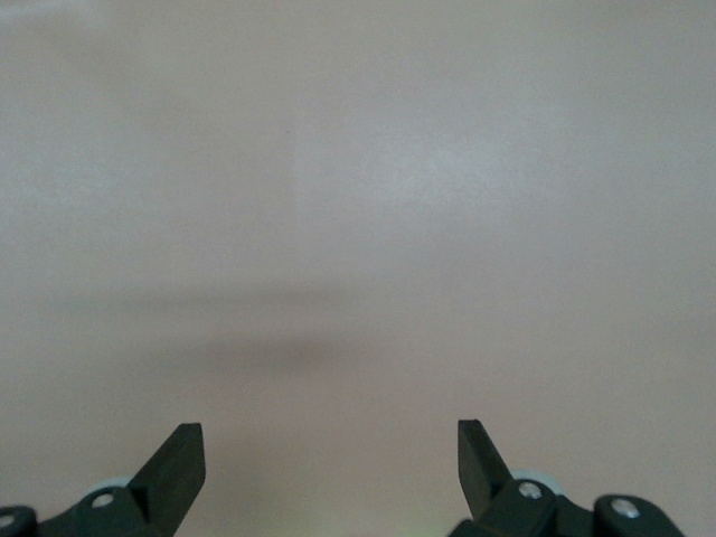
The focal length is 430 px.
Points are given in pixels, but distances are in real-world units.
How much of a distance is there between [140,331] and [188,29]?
1.464 feet

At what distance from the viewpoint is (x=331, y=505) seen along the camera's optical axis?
679 mm

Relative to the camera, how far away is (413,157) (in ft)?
2.032

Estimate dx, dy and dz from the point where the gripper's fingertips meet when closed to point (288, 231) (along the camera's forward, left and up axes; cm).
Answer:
(47.0, 9.6, 11.7)

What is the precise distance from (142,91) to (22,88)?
17.5cm

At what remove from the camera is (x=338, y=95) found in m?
0.612

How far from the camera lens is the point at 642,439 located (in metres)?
0.656

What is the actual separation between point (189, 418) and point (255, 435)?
0.348ft

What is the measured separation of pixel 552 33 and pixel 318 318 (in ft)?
1.711

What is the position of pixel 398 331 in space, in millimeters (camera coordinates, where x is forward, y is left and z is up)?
(646, -57, -92)

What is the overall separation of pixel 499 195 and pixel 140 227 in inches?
20.81

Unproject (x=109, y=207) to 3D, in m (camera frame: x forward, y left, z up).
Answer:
(0.636, 0.373, 0.093)

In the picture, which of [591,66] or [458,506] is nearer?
[591,66]

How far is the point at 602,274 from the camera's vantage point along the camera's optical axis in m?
0.630

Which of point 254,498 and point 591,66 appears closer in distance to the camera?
point 591,66

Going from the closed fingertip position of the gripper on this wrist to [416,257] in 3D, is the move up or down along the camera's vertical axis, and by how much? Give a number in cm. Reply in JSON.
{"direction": "up", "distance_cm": 7.8}

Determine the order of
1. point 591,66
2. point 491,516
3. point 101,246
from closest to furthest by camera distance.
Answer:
point 491,516 → point 591,66 → point 101,246

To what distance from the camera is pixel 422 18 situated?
0.598 meters

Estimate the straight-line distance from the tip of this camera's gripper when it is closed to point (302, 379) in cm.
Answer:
51.1

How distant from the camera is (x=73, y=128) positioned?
2.050 feet

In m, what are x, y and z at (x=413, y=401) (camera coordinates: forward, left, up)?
(0.657, -0.080, -0.199)

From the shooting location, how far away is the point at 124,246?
25.27 inches

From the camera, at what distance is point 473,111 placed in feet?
2.002

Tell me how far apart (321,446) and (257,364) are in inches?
6.40

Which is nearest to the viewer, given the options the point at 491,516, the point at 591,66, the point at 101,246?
the point at 491,516

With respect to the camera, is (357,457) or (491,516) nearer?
(491,516)

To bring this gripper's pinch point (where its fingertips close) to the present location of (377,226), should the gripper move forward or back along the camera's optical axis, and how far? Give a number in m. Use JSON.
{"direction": "forward", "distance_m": 0.467}
